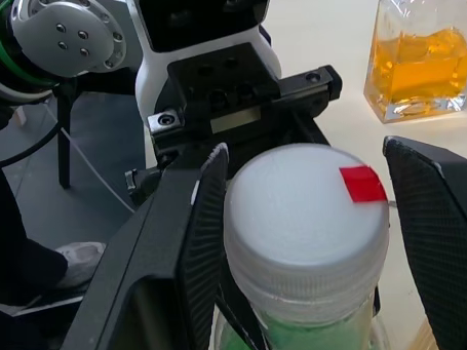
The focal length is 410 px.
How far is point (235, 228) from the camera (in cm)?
8.5
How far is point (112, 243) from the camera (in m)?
0.062
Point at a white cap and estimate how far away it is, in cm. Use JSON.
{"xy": [306, 247], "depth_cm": 8.0}
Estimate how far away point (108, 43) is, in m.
0.225
